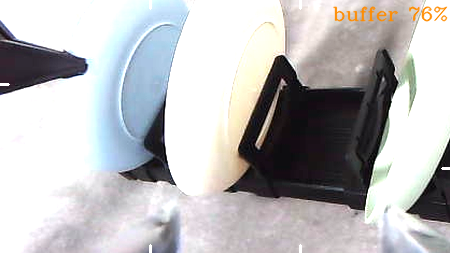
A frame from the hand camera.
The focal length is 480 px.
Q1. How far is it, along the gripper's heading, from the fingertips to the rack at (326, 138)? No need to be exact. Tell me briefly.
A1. 308 mm or so.

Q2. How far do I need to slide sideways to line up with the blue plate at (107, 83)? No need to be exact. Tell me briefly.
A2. Just about 151 mm to the left.

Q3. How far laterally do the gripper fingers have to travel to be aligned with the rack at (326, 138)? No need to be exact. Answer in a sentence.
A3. My estimate is 43 mm to the right.

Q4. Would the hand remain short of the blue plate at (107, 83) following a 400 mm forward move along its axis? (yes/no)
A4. no

